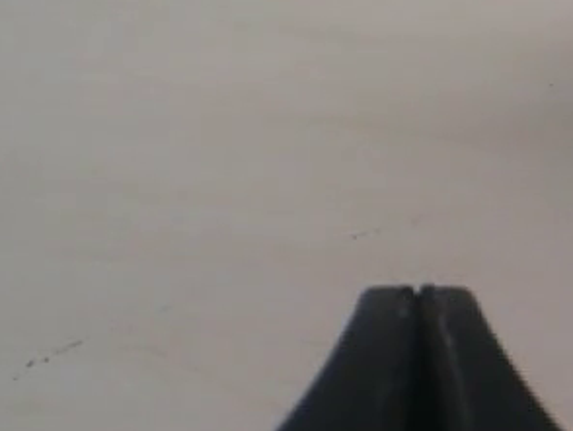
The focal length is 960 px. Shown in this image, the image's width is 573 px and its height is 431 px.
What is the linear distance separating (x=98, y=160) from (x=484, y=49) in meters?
0.209

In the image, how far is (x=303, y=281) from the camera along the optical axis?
36.9 centimetres

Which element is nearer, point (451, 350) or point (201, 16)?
point (451, 350)

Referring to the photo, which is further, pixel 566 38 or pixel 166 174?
pixel 566 38

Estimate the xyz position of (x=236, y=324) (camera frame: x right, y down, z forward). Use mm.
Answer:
(-17, 38, 353)

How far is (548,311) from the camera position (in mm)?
360

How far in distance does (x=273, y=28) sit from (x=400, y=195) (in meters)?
0.142

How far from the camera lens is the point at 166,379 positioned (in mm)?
335

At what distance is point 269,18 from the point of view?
0.509m

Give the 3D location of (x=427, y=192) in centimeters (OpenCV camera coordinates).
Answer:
(6.0, -1.0, 40.8)

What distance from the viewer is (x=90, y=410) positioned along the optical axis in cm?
32.7

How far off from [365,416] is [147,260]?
0.294 metres

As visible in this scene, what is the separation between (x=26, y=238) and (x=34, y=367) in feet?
0.203

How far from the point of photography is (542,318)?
1.171 feet

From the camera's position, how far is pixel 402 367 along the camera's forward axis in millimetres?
96

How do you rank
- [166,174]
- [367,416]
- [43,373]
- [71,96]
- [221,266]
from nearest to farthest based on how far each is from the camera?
[367,416], [43,373], [221,266], [166,174], [71,96]

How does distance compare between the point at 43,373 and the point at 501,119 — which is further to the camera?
the point at 501,119

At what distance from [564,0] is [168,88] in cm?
24.2

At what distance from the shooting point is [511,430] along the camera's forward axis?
0.277 ft

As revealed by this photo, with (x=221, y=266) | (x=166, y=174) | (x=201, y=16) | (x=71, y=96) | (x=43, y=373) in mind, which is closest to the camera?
(x=43, y=373)

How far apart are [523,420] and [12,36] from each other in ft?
1.446

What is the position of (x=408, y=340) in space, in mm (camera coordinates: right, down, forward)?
(13, 13, 101)

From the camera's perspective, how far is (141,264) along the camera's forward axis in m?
0.373
